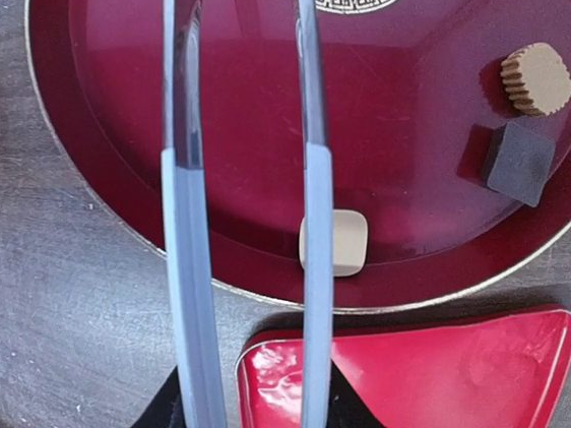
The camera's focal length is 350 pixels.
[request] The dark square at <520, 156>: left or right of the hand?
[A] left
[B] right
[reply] [B] right
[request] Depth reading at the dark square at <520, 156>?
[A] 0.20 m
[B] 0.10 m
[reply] [B] 0.10 m
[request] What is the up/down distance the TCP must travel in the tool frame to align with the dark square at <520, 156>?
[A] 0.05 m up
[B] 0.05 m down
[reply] [A] 0.05 m up
